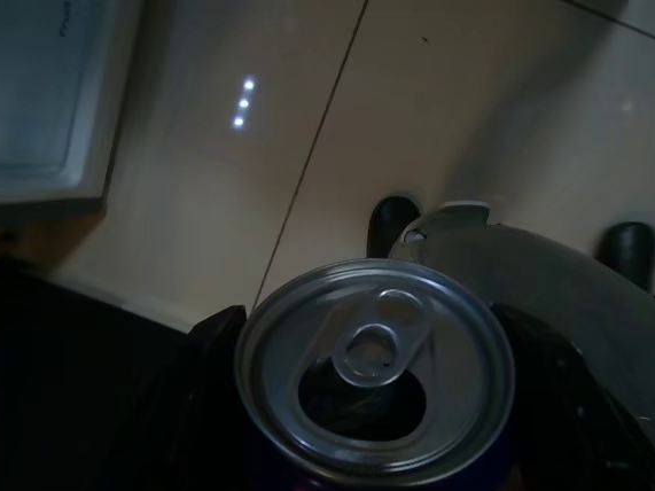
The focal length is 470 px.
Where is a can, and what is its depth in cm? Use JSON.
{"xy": [349, 458], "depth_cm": 7.0}
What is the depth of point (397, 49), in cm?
59.9
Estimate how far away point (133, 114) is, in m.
0.620
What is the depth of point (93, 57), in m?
0.546
